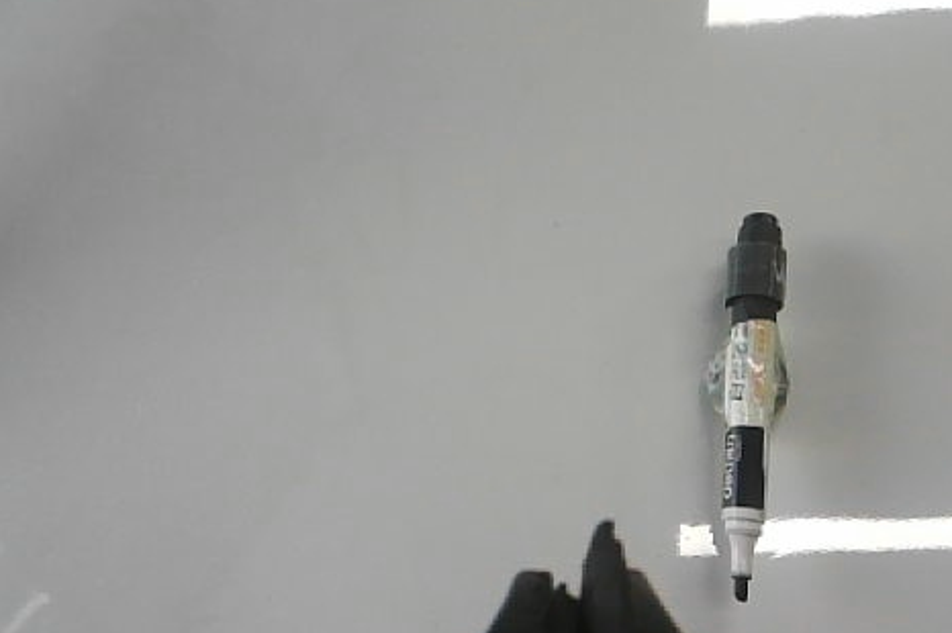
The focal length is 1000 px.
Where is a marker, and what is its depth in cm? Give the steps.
Position in the image: (756, 260)
Opposite edges: (754, 215), (754, 548)
Size in pixels = 548 − 215 = 333 px
True size ≈ 11.8 cm
Depth = focal length × true size ÷ size in pixels = 1000 × 11.8 ÷ 333 = 35.4 cm
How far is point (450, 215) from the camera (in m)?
0.390
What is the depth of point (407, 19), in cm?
40.7
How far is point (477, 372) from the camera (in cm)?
37.6
